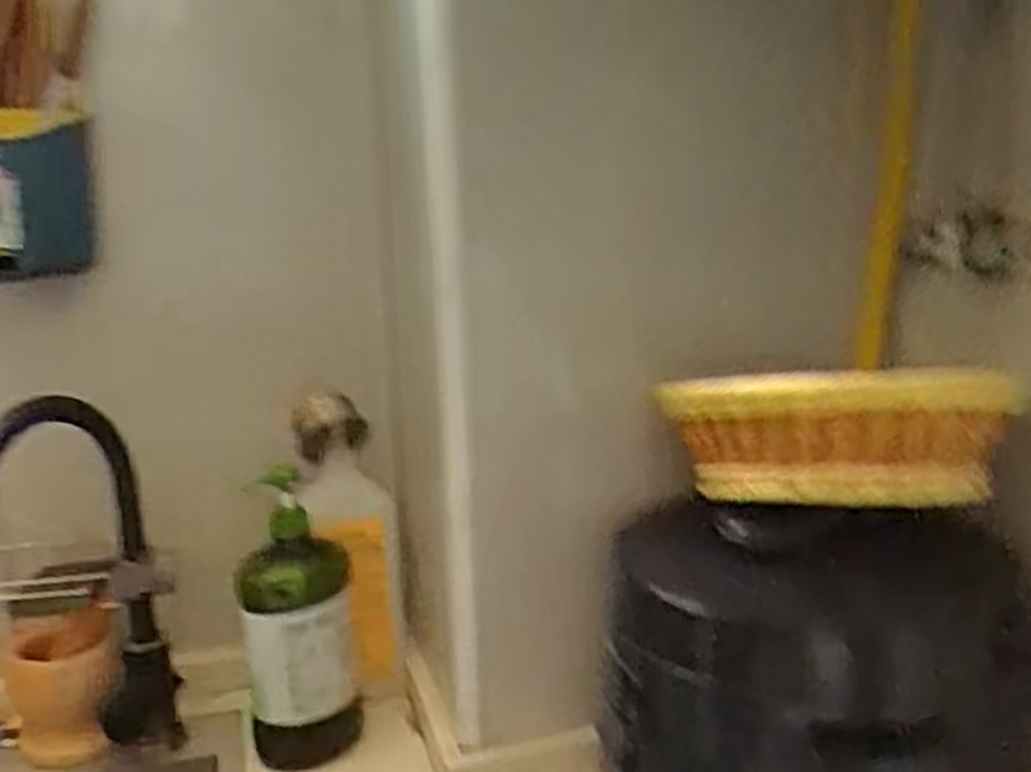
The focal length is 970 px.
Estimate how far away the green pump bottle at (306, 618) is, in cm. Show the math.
Opposite edges: (280, 464), (310, 768)
True span ~ 27.6 cm
Apparent span = sqrt((310 - 280)**2 + (768 - 464)**2) = 305 px
Depth = focal length * true span / apparent span = 970 * 27.6 / 305 = 87.8 cm
